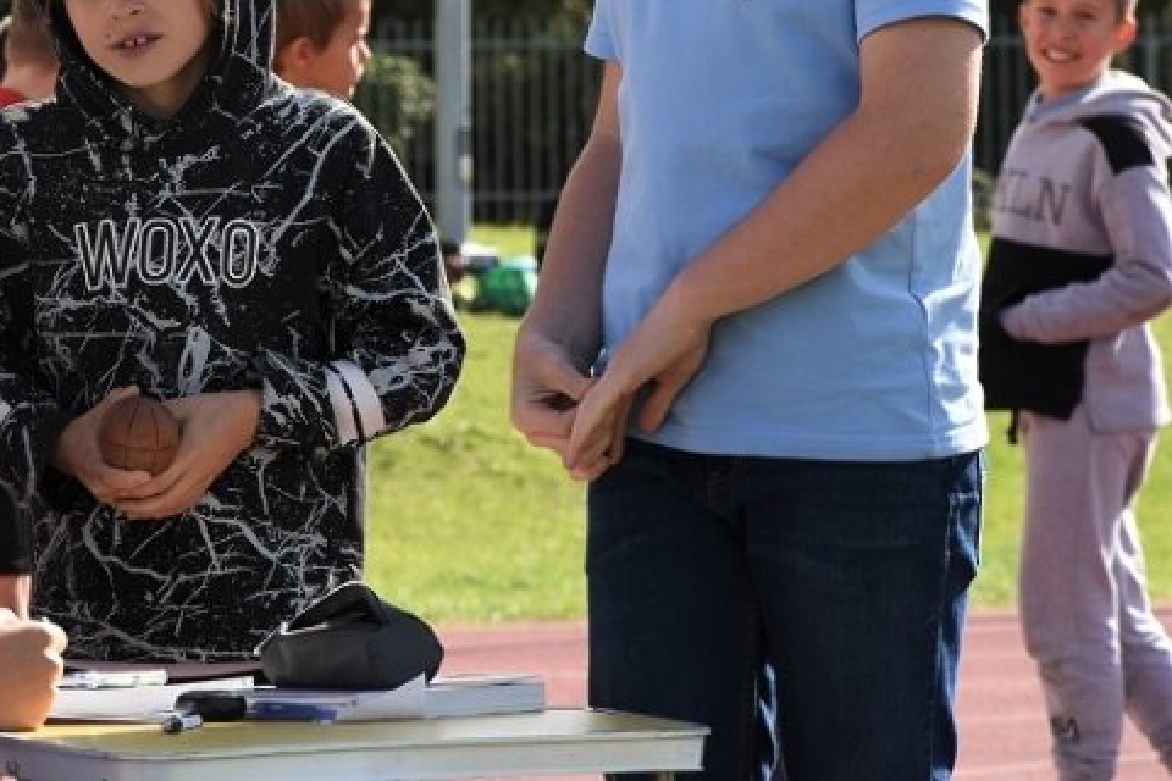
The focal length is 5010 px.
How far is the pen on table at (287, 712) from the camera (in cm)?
509.8
